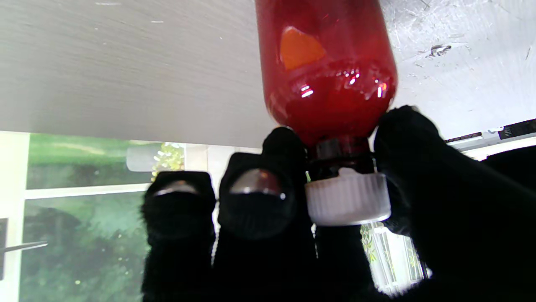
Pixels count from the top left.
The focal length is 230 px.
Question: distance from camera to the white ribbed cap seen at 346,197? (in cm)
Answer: approx. 8.2 centimeters

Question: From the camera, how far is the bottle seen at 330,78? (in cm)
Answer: approx. 8.5 centimeters

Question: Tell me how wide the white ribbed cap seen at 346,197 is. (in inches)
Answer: approx. 0.8 inches

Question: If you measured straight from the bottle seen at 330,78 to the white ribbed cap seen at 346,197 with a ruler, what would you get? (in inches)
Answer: approx. 1.7 inches

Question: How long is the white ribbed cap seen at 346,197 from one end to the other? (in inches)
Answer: approx. 1.1 inches

